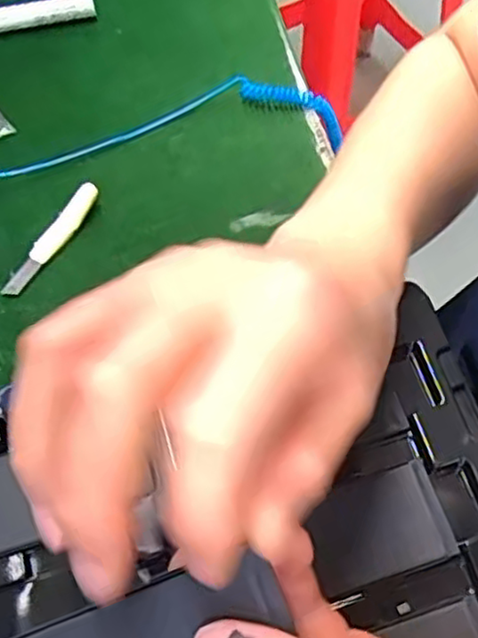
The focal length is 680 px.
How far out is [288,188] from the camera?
46.3 cm

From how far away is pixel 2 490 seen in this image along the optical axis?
295mm

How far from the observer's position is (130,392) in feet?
0.506

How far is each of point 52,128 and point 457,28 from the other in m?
0.272

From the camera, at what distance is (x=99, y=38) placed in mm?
549

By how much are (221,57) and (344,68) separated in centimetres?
65.5

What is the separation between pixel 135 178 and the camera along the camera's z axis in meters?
0.470

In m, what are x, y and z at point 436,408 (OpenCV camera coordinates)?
(0.088, 0.040, 0.293)

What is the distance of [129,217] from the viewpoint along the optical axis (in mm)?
457

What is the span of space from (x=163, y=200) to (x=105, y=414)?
1.078 ft

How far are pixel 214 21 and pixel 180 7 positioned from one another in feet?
0.089

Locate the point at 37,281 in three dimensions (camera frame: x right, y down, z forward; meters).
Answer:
(-0.120, -0.020, 0.433)

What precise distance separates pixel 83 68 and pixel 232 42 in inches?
4.48

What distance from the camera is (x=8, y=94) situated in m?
0.514

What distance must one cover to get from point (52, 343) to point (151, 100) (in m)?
0.388

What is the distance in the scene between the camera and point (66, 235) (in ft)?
1.464

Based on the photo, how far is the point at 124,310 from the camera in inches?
6.88

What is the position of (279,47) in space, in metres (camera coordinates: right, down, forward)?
(0.034, -0.202, 0.547)
